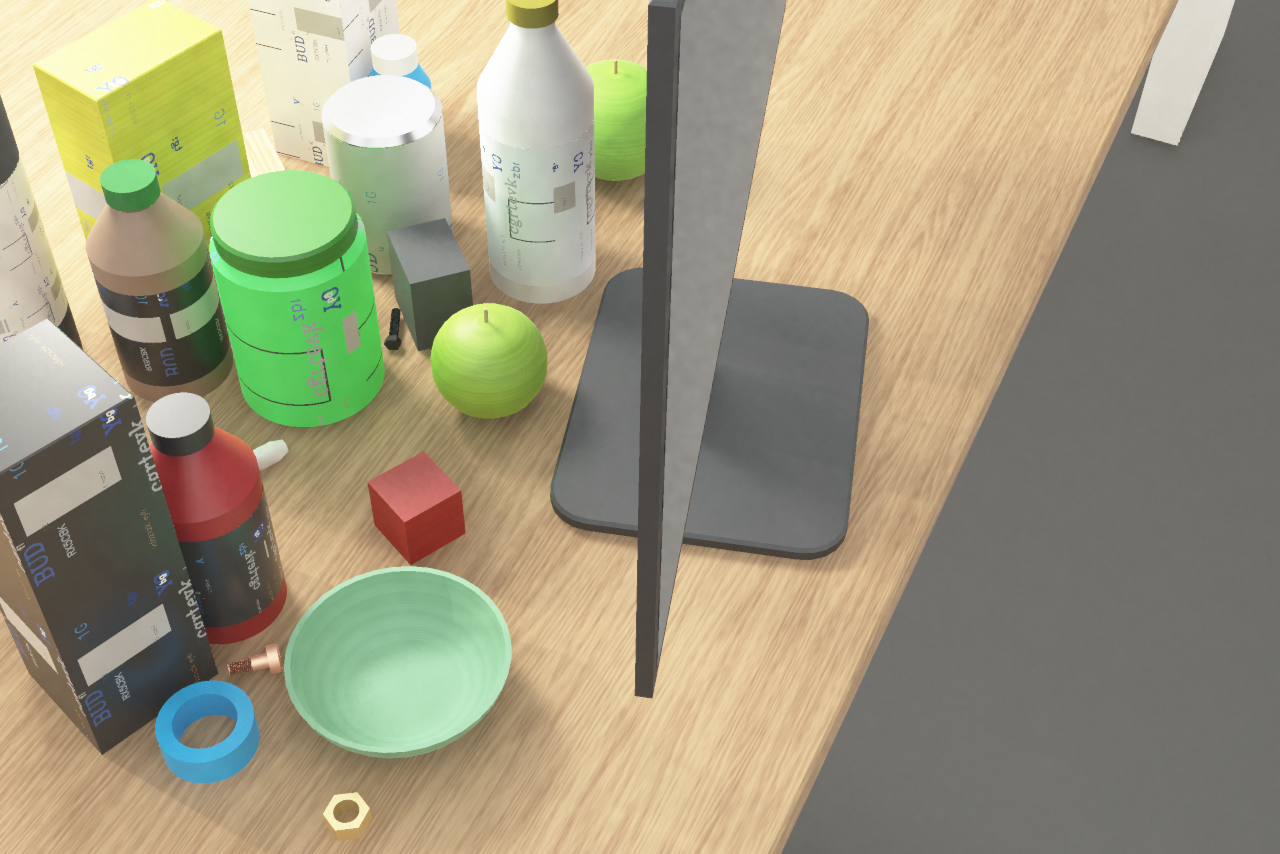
**Question:** How far is the bottle at pixel 157,287 away from the monitor at pixel 767,352? (Unit: inches)
**Answer:** 14.3 in.

**Question:** What is the depth value of the monitor at pixel 767,352? (Unit: inches)
**Answer:** 39.5 in.

**Question:** How far away does the bottle at pixel 157,287 sit from the point where this was shot? (Unit: inches)
**Answer:** 36.0 in.

**Question:** 10 in: is the jar at pixel 297,297 farther than that from the camera? (yes/no)
**Answer:** Yes.

